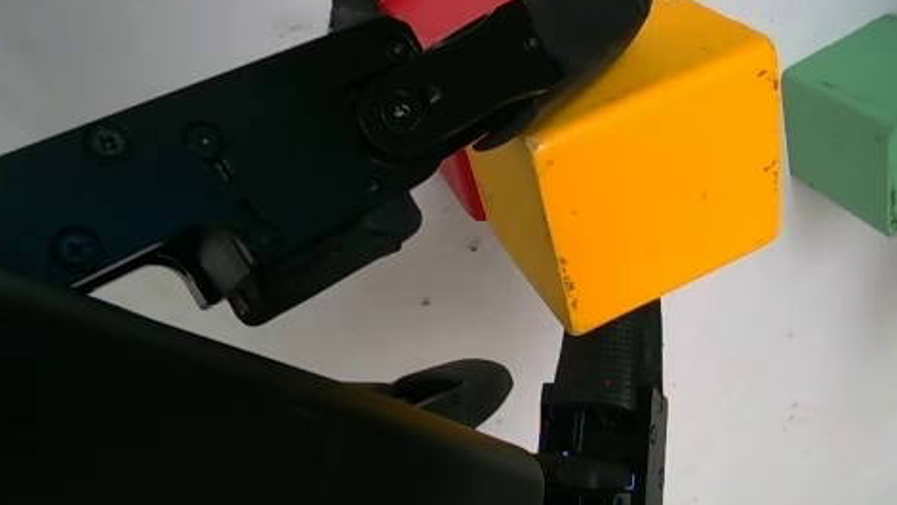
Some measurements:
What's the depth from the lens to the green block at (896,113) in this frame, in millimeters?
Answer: Looks like 226 mm.
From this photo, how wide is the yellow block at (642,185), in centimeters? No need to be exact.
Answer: The yellow block at (642,185): about 6 cm.
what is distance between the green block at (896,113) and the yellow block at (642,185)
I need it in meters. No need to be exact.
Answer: Around 0.14 m.
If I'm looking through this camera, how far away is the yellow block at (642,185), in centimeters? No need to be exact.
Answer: It's roughly 13 cm from the lens.
